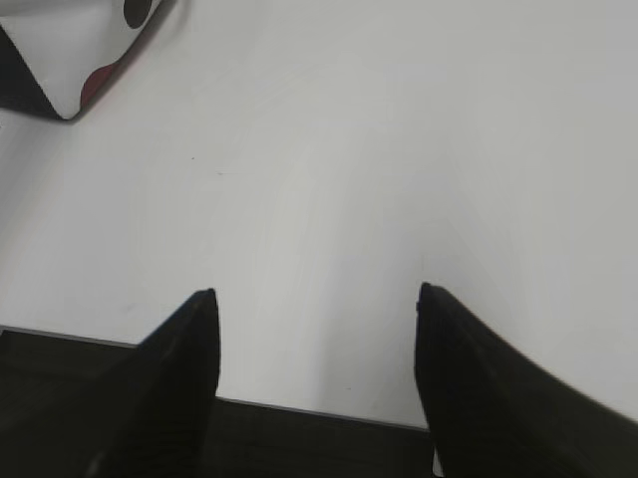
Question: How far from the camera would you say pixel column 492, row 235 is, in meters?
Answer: About 0.352 m

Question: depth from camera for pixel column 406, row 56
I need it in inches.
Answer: About 17.2 in

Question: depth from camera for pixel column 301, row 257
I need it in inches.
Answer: About 13.8 in

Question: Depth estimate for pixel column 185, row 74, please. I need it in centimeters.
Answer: About 44.0 cm

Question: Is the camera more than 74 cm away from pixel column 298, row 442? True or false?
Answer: False

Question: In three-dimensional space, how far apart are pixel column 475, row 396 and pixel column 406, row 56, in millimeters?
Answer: About 400 mm

